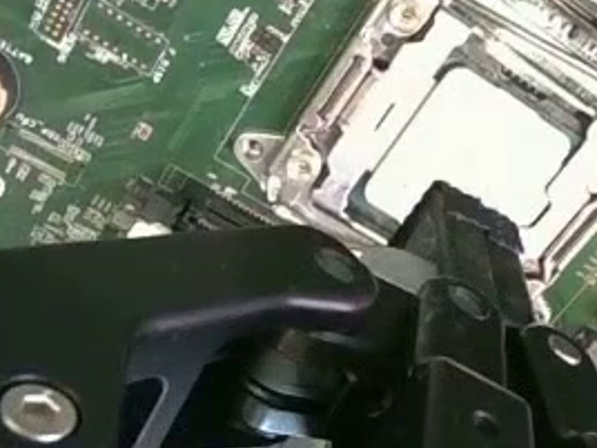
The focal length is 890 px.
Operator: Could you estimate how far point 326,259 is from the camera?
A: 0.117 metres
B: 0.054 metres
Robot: A
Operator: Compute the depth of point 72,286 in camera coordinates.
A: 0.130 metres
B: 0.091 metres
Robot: B
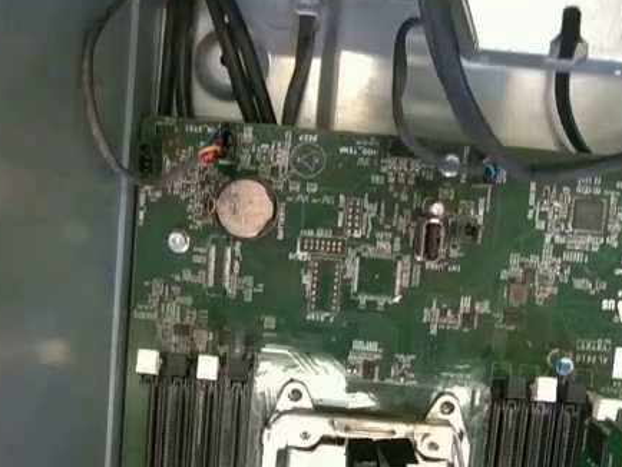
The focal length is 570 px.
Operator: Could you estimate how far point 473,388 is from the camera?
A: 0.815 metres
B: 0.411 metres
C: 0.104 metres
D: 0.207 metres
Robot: D
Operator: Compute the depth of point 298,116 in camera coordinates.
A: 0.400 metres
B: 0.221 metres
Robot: B
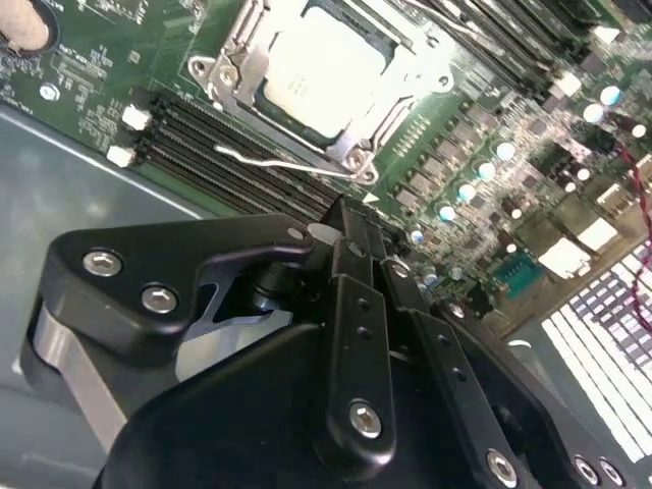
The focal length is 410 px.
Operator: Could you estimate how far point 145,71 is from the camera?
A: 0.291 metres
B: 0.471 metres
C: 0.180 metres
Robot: C
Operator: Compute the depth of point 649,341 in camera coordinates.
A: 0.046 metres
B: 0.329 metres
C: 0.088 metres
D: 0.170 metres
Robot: D
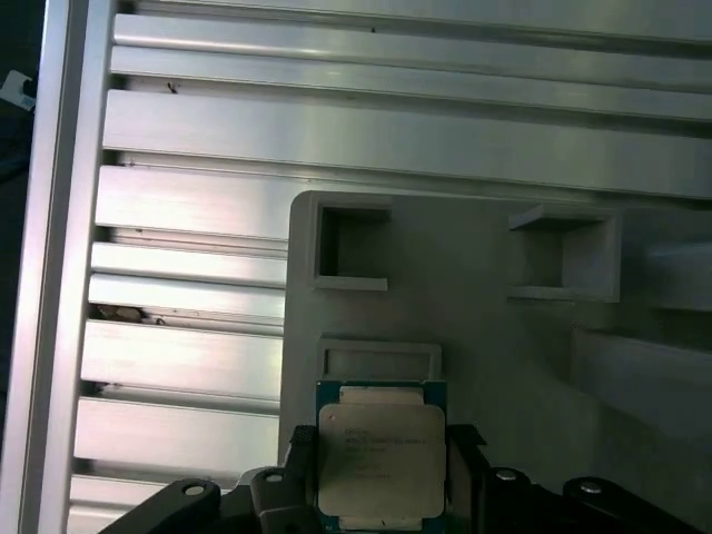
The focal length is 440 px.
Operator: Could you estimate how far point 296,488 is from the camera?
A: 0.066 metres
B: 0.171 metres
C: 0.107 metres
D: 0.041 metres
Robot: C
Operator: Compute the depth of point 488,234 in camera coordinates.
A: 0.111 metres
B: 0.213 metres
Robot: B
